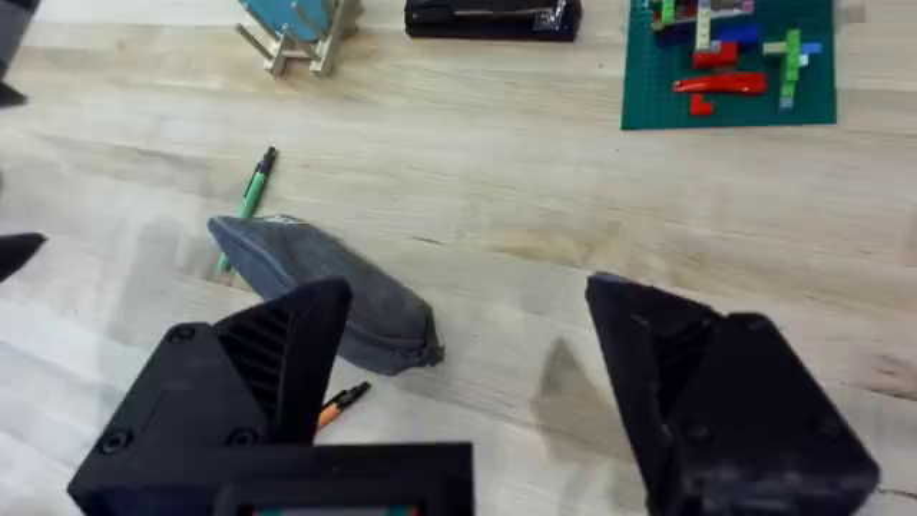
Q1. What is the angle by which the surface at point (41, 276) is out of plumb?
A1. about 90°

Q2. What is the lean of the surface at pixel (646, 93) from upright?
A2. about 87°

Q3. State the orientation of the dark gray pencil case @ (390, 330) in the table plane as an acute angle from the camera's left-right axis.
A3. about 38°

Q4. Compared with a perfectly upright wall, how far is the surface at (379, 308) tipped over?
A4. about 35°

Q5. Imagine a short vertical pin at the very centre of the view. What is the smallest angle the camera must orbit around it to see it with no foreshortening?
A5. about 65°

